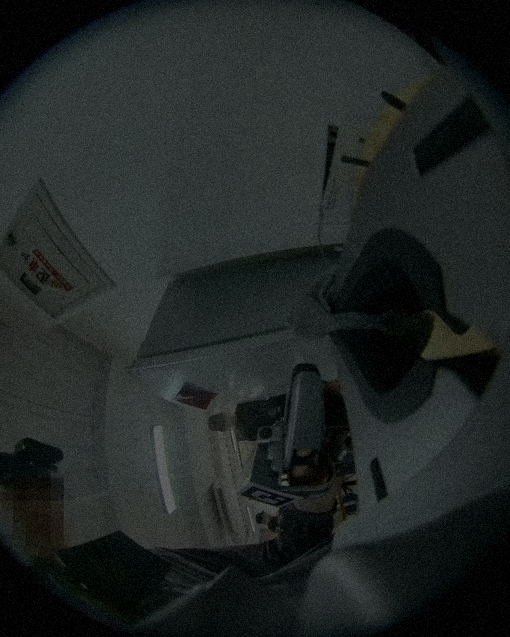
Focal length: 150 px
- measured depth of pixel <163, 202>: 31.2 centimeters
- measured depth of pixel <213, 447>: 315.1 centimeters
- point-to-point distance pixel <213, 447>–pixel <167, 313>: 432.4 centimeters
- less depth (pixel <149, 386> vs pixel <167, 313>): pixel <149, 386>
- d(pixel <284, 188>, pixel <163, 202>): 34.0 centimeters
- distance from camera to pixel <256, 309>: 50.9 centimeters
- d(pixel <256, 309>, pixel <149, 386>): 48.3 centimeters
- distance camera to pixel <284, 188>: 35.1 centimeters
